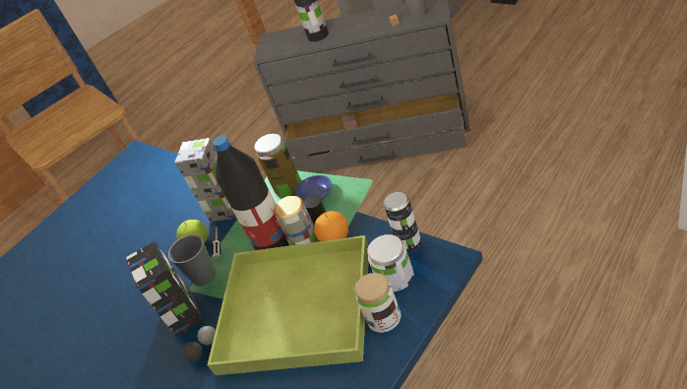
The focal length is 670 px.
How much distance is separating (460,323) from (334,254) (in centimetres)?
88.3

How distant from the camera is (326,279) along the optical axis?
1.40 meters

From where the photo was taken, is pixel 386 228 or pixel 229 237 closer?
pixel 386 228

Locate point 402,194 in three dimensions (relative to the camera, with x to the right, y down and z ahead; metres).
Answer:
(0.117, 0.000, 1.327)

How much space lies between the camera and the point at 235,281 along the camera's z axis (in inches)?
57.08

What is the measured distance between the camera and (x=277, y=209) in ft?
4.65

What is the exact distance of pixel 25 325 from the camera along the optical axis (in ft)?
5.10

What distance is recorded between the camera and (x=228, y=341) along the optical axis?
1.35 m

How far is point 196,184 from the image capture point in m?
1.55

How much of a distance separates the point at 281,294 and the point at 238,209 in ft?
0.66

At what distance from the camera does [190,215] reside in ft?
5.51

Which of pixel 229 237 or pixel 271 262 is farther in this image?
pixel 229 237

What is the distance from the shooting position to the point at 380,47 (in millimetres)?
2574

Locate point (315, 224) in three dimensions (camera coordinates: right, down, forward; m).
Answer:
(-0.061, 0.064, 1.447)

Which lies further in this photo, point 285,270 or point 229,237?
point 229,237

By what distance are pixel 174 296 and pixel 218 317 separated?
0.10m

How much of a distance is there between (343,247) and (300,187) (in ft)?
0.81

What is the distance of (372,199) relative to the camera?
8.889ft

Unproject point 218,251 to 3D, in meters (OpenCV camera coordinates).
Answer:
(-0.285, 0.131, 1.532)

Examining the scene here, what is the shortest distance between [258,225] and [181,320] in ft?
0.83

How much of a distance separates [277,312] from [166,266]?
0.788ft
